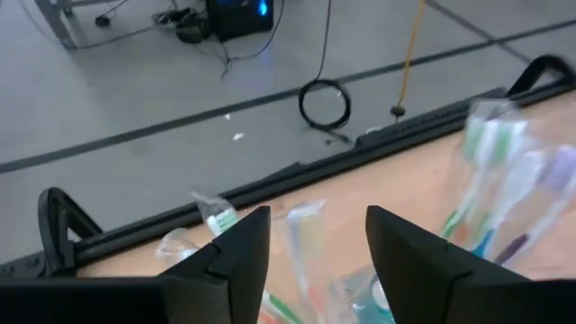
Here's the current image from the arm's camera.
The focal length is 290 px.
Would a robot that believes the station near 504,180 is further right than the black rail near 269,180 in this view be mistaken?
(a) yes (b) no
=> (b) no
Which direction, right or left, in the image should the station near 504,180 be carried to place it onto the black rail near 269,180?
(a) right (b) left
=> (b) left
